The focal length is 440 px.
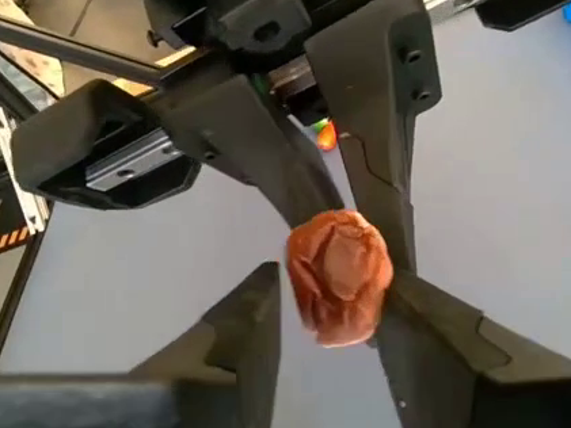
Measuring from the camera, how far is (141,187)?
0.178 m

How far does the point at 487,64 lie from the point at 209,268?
30.4 centimetres

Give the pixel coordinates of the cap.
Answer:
(339,275)

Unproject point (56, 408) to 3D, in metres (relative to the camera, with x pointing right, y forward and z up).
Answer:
(-0.018, 0.034, -0.015)

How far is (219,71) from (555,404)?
11.0cm

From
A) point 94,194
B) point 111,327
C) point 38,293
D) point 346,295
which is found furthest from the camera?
point 38,293

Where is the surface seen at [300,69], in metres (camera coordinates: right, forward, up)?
(0.004, 0.134, 0.044)

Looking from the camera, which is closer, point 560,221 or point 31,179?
point 31,179

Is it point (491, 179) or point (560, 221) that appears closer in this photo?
point (560, 221)

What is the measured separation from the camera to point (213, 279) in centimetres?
36.1

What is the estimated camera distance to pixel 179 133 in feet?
0.421

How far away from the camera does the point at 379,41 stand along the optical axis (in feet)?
0.356

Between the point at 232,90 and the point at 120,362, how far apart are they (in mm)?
297

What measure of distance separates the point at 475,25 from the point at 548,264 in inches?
10.79

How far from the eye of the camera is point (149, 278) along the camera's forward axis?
39.1cm

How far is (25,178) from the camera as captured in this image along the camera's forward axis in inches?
5.26

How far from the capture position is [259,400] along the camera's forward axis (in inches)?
2.86

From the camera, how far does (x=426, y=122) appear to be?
0.377 metres
